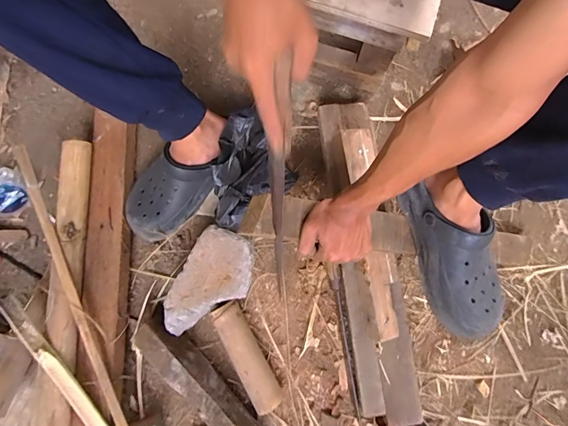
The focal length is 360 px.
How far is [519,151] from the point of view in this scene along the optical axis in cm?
34.9

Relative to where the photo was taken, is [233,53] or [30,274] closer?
[233,53]

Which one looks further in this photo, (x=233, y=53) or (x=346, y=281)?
(x=346, y=281)

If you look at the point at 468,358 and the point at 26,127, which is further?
the point at 26,127

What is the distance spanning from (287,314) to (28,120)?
2.073 ft

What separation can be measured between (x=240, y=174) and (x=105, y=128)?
0.27m

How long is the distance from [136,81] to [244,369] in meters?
0.48

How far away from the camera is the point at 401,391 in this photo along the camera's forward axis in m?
0.62

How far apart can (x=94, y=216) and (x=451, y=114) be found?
23.56 inches

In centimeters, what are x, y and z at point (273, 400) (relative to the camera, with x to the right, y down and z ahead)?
(-1.4, 30.0, 61.6)

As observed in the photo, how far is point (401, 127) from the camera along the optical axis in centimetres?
37.4

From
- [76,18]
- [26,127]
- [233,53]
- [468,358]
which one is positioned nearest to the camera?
[233,53]

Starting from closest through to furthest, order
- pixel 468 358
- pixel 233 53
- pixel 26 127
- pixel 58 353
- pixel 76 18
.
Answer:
pixel 233 53 < pixel 76 18 < pixel 58 353 < pixel 468 358 < pixel 26 127

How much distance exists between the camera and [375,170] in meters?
0.43

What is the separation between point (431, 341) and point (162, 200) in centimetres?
54.7

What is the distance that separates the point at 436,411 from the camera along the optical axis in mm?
663

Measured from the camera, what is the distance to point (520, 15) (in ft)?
0.78

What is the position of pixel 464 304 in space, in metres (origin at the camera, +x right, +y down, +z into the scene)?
(0.258, 0.128, 0.509)

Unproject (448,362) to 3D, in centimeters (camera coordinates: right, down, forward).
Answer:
(30.2, 27.0, 66.5)

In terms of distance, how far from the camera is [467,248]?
0.51 metres

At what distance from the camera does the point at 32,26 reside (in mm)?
390

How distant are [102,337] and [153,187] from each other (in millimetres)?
254

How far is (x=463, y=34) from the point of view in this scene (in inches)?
28.04
